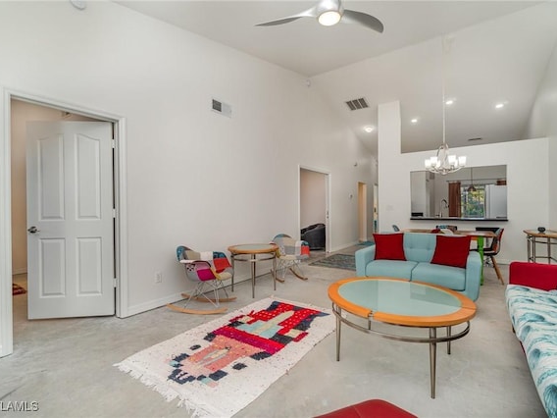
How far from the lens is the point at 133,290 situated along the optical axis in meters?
3.05

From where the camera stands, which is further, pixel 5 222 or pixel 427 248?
pixel 427 248

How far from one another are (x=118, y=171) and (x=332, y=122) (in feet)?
17.6

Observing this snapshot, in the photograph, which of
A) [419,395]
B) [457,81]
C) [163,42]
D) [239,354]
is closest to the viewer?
[419,395]

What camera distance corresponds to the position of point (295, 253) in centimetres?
439

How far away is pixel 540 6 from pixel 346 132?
437cm

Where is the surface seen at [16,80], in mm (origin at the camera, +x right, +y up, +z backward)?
(-2180, 1064, -2306)

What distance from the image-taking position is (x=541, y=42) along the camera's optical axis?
14.1 ft

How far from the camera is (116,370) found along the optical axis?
197 cm

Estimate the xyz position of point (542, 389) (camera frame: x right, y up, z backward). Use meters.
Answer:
(1.22, -0.83, -1.22)

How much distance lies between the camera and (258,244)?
13.8 ft

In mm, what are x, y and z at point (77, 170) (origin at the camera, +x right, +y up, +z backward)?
(-2127, 411, -2930)

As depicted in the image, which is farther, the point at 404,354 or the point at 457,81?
the point at 457,81

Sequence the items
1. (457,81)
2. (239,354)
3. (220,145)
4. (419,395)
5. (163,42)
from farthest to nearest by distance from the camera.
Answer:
(457,81)
(220,145)
(163,42)
(239,354)
(419,395)

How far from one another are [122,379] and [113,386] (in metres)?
0.07

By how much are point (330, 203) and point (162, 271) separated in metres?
4.54

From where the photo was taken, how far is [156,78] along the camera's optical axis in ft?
10.7

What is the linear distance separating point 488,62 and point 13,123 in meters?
8.19

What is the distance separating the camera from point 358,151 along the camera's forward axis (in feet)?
27.9

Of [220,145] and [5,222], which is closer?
[5,222]

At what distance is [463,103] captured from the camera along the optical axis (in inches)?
234

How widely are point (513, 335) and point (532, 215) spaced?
3962 mm

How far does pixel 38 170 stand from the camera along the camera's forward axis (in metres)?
2.86
